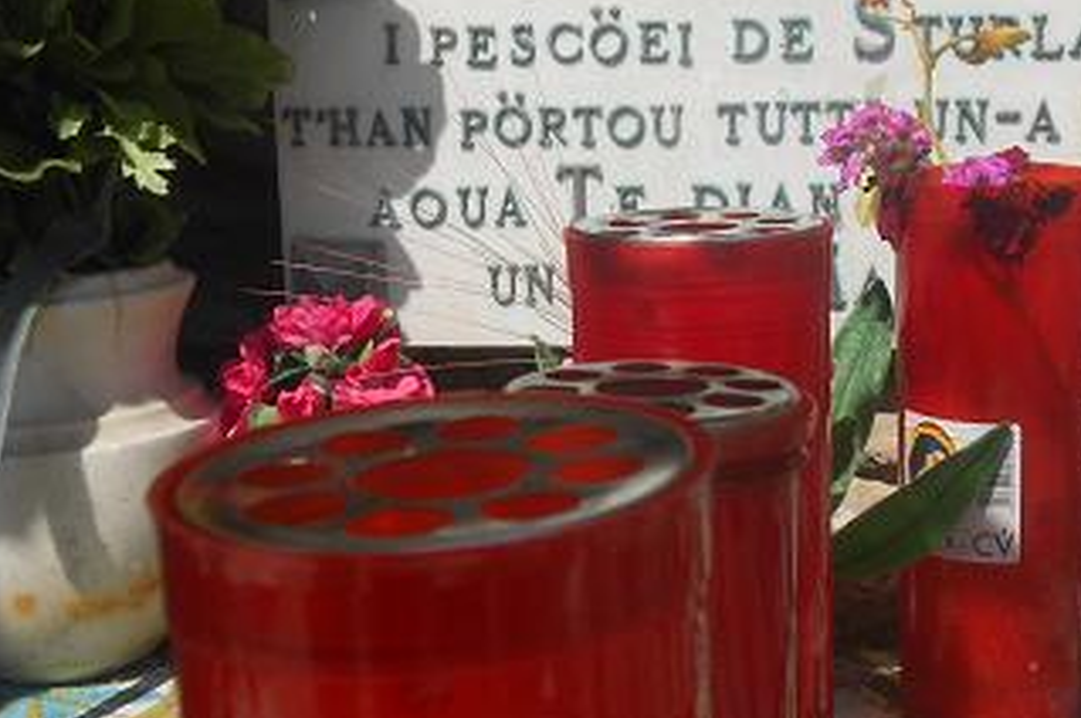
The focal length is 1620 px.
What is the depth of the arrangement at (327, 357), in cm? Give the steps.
Edge pixels: (219, 418), (433, 378)
Physical size ≈ 8.0 cm
Size in pixels = √((433 - 219)² + (418 - 378)²) = 218 px
Depth = focal length × physical size / size in pixels = 1620 × 8.0 / 218 = 59.4 cm
